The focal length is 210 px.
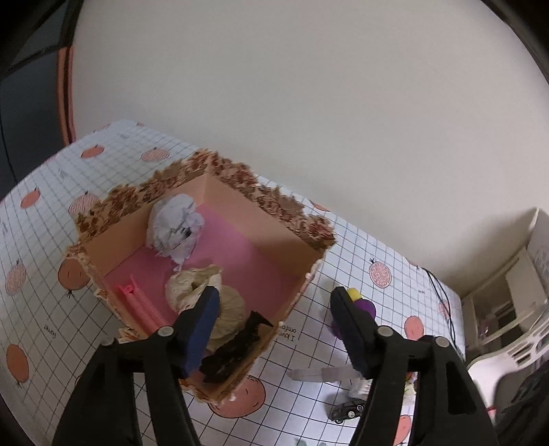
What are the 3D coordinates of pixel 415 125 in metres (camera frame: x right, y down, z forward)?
(0.298, -0.230, 0.321)

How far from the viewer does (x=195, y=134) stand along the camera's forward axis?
510mm

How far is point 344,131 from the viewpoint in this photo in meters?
0.393

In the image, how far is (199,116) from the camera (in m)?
0.474

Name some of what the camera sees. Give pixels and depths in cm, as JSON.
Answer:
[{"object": "box", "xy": [284, 236], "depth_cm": 30.6}]

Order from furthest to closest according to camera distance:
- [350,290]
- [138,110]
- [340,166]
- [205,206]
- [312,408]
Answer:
[138,110] → [340,166] → [205,206] → [350,290] → [312,408]

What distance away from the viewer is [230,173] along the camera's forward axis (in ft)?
0.975

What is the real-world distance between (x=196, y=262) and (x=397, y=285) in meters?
0.409

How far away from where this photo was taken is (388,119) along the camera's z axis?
1.116 feet

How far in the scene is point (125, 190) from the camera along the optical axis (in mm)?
197

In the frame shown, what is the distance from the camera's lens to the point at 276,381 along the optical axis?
0.224 m

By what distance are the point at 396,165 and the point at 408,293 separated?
28.8 centimetres

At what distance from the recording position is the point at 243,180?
29.3 centimetres

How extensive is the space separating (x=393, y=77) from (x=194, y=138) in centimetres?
52.3

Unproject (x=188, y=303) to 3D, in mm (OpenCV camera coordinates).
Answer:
(-97, 77, 217)

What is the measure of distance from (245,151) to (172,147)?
0.633 feet

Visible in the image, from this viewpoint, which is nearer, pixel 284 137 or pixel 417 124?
pixel 417 124

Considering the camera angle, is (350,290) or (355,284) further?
(355,284)
